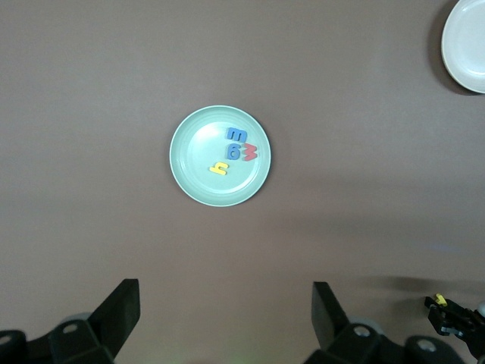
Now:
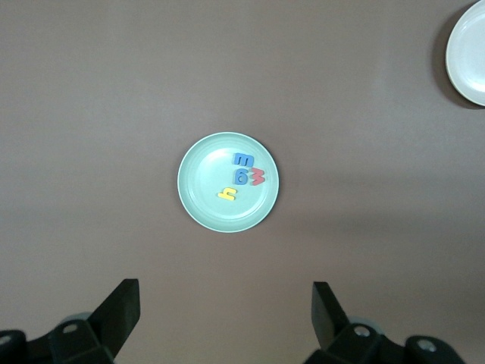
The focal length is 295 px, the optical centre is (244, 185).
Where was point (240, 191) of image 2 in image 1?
[232, 166]
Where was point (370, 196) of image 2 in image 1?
[360, 176]
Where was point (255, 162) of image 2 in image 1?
[248, 138]
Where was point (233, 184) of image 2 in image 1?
[225, 159]
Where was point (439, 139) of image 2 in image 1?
[430, 123]
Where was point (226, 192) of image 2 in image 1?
[217, 167]
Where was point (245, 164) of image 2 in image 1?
[238, 139]
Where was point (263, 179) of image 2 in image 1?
[255, 155]
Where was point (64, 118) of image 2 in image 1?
[54, 84]
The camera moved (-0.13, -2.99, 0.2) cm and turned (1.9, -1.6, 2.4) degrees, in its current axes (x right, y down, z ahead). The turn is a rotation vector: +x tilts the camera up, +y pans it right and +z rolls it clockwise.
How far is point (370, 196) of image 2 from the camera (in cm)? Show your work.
In image 1: (360, 176)
Lens distortion: small
Corrected for the turn = (360, 176) rotated by (-1.9, 1.6, -2.4) degrees = (369, 181)
Shift in y = 181 − 196 = -15 px
Pixels from centre = 181 − 185 = -4 px
Depth = (focal length × move down − pixels from centre × move ahead) ÷ shift = (295 × (-2.99) − (-4) × 0.2) ÷ (-15) = (-882.05 − (-0.8)) ÷ (-15) = -881.25 ÷ (-15) = 58.8 cm
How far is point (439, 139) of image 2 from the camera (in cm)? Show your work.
In image 1: (430, 123)
Lens distortion: small
Corrected for the turn = (430, 123) rotated by (-1.9, 1.6, -2.4) degrees = (438, 124)
Shift in y = 124 − 139 = -15 px
Pixels from centre = 124 − 185 = -61 px
Depth = (focal length × move down − pixels from centre × move ahead) ÷ shift = (295 × (-2.99) − (-61) × 0.2) ÷ (-15) = (-882.05 − (-12.2)) ÷ (-15) = -869.85 ÷ (-15) = 58.0 cm
